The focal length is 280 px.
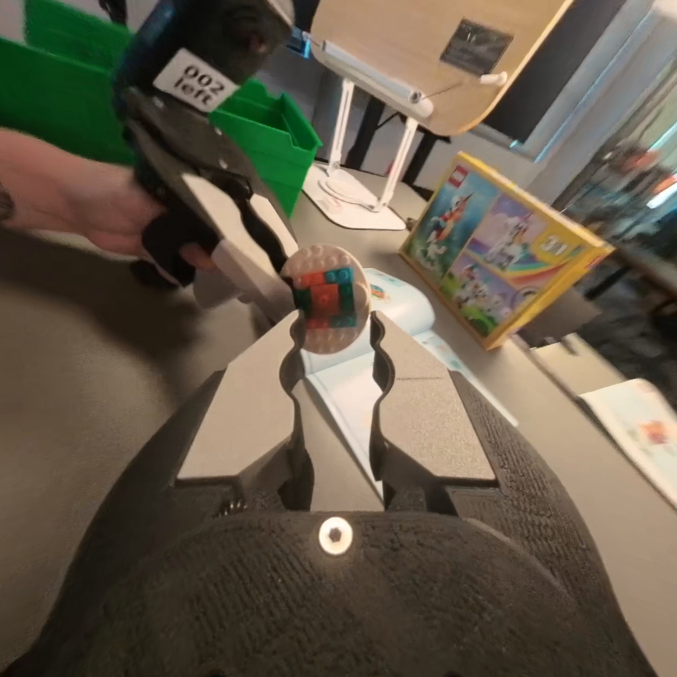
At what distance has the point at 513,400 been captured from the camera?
0.977 feet

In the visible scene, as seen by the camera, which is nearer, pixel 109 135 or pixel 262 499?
pixel 262 499

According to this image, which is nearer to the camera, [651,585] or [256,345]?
[256,345]

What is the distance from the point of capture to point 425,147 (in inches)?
61.96

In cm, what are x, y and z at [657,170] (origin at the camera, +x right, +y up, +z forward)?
(480.3, 252.5, 427.8)

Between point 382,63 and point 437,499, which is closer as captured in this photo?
point 437,499

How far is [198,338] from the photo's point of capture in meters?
0.211

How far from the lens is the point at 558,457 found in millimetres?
264

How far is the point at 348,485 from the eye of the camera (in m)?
0.179

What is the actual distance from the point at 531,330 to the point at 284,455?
46.4 cm

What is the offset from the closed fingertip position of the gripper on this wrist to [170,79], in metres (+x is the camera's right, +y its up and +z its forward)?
(-0.094, 0.131, 0.005)

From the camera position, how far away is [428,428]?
7.4 cm

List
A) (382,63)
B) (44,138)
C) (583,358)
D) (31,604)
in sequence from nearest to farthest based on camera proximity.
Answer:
(31,604), (44,138), (382,63), (583,358)

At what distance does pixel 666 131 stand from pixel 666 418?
581.6 centimetres

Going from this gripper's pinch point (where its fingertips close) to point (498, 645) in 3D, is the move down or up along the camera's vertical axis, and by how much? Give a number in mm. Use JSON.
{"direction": "down", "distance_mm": 56}

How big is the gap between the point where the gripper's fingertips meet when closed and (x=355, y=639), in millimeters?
127

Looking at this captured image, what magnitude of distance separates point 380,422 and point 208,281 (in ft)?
0.474

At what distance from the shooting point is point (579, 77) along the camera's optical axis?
3.283 m

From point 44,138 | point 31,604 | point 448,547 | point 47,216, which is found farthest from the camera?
point 44,138

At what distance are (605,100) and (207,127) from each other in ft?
18.003

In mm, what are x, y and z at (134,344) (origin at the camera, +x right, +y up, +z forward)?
(-136, -4, 190)

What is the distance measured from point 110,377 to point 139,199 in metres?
0.106

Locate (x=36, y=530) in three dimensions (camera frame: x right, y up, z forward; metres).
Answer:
(-0.127, -0.081, 0.120)

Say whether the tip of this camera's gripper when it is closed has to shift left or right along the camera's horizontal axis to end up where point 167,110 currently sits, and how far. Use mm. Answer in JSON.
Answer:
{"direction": "left", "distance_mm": 96}

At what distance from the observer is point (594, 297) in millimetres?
2028

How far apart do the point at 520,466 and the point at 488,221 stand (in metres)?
0.324

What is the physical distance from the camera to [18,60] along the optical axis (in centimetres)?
19.7
